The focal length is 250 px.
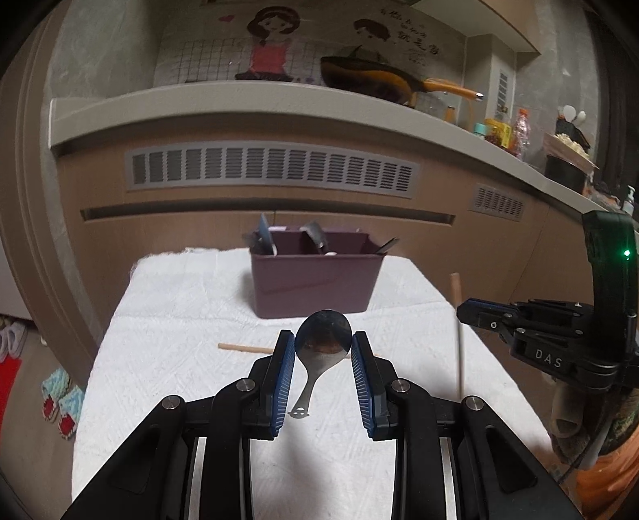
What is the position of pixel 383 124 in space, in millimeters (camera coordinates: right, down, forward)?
(115, -247, 398)

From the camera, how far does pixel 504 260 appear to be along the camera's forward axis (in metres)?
0.705

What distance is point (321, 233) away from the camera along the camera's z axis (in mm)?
373

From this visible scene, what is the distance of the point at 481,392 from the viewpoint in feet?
0.849

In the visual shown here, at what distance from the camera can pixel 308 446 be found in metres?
0.196

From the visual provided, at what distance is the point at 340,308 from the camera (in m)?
0.372

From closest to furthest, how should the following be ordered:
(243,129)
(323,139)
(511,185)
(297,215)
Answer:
1. (243,129)
2. (323,139)
3. (297,215)
4. (511,185)

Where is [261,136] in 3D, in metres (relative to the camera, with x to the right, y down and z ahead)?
(-0.100, -0.215, 0.390)

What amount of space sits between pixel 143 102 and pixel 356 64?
514mm

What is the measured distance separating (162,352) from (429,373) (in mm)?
356

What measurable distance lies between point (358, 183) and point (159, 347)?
17.36 inches

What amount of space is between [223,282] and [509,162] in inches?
29.06

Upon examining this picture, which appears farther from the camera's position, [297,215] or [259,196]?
[297,215]

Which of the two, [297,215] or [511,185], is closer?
[297,215]

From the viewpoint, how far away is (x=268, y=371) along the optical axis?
0.082m

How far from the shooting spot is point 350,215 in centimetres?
50.9

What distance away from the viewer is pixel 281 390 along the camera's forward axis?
0.257ft

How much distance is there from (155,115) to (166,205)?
7.03 inches

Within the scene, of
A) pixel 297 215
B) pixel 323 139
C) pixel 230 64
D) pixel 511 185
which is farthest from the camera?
pixel 230 64

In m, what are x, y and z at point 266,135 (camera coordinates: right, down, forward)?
(-0.092, -0.216, 0.391)

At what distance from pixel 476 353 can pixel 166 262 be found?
0.576m

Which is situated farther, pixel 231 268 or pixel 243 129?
pixel 231 268

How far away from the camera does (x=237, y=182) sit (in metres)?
0.419
